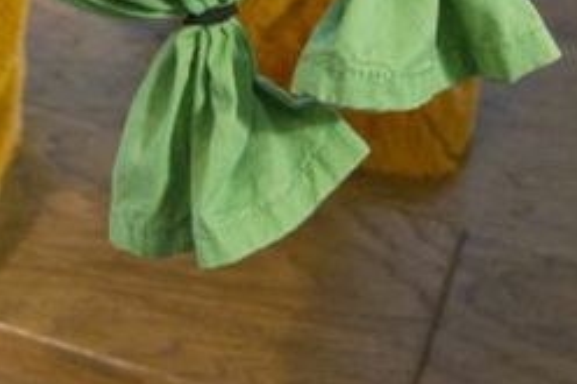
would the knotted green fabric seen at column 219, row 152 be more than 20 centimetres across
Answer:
no
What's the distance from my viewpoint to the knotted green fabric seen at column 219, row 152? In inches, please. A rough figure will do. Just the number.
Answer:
47
